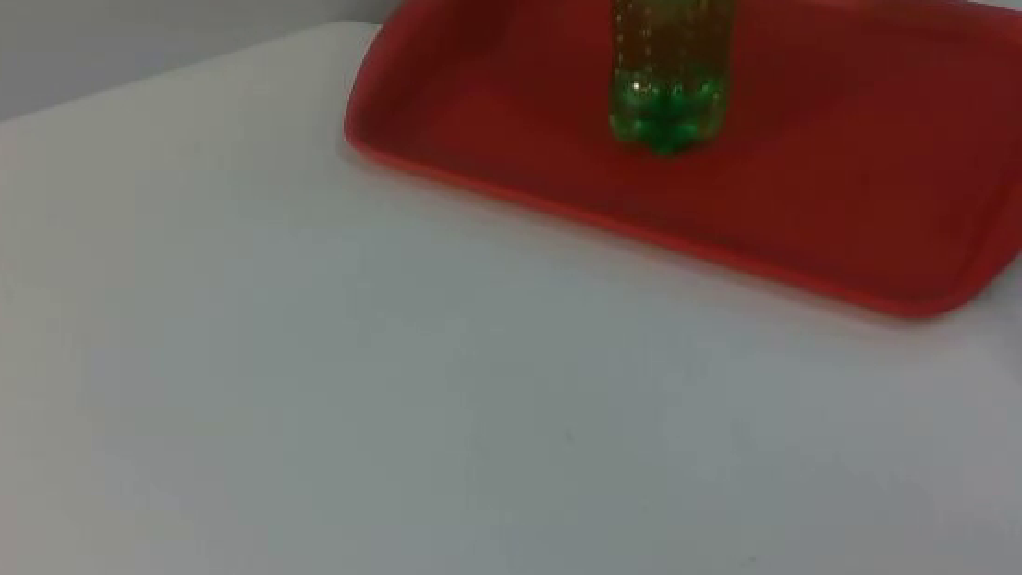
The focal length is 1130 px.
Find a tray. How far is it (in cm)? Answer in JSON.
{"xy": [873, 222], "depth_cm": 56.7}
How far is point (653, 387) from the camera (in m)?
0.517
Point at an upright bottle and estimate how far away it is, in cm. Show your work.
Position in the image: (673, 58)
Opposite edges: (612, 59), (729, 59)
Apparent size = 729 - 612 = 117 px
Real size ~ 5.9 cm
Distance = focal length * real size / apparent size = 1130 * 5.9 / 117 = 57.0 cm
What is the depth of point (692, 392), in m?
0.513
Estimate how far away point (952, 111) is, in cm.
61.6
